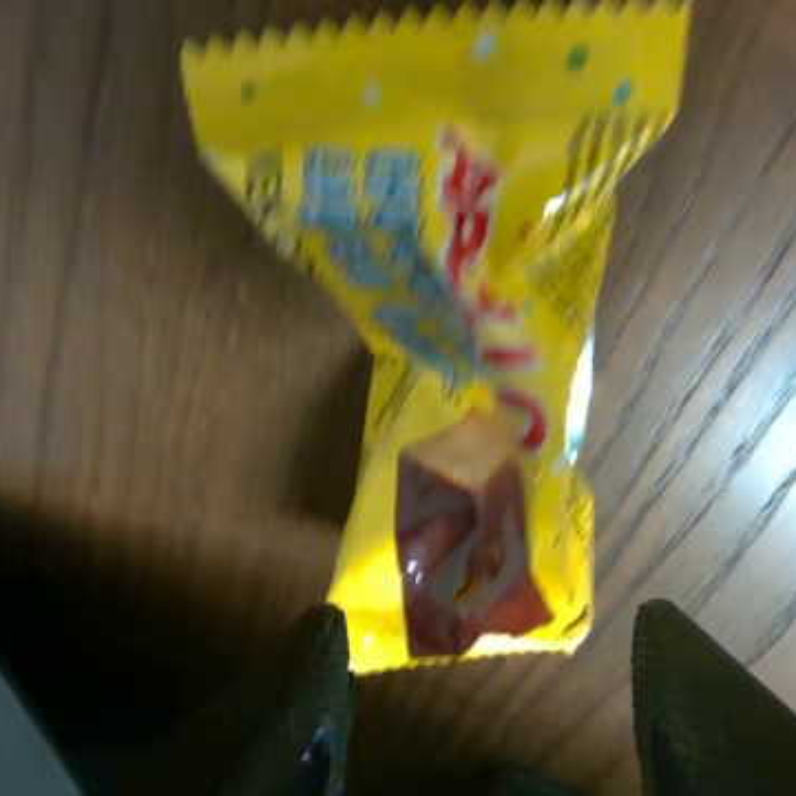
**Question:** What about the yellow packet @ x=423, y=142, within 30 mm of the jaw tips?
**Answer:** No.

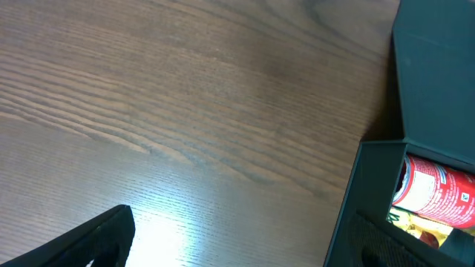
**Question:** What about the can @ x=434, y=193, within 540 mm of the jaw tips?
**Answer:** Yes.

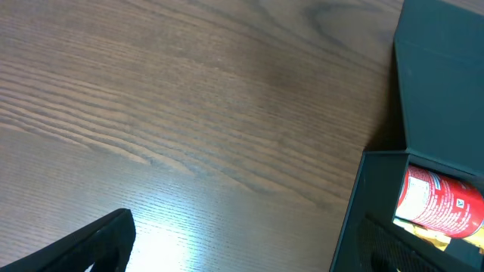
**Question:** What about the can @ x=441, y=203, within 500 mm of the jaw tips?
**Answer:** Yes.

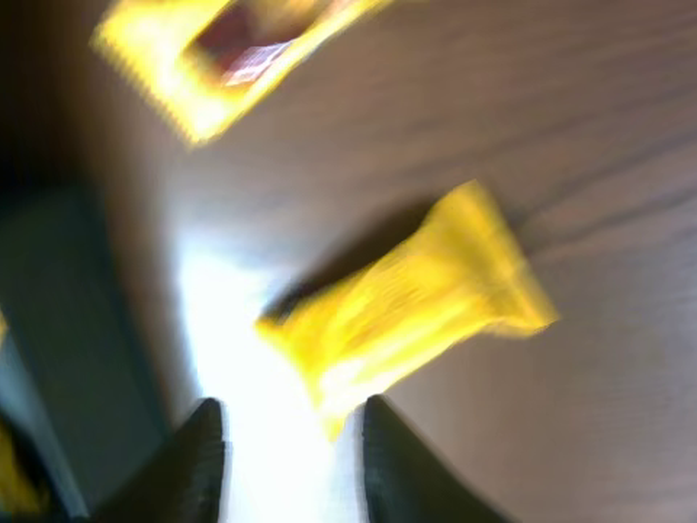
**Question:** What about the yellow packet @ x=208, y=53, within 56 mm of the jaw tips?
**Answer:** No.

